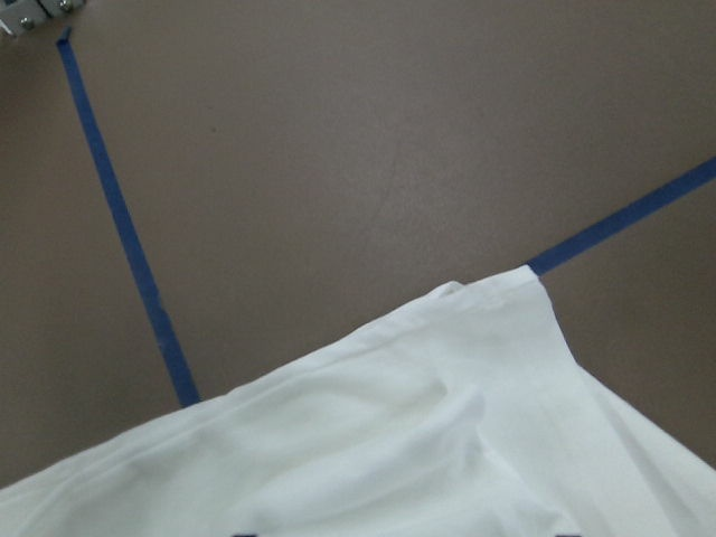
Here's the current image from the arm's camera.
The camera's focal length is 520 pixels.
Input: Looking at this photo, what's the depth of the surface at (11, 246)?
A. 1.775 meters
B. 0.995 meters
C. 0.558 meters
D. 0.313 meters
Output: D. 0.313 meters
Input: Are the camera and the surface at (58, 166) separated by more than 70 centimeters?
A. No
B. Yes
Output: A. No
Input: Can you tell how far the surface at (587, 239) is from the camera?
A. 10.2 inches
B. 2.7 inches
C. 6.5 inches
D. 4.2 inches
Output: A. 10.2 inches
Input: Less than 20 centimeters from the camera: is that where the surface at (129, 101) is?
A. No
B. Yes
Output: A. No
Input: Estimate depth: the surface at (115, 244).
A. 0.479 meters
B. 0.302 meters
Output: B. 0.302 meters
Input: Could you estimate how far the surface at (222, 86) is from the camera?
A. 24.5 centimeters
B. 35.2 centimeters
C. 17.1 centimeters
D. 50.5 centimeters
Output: B. 35.2 centimeters
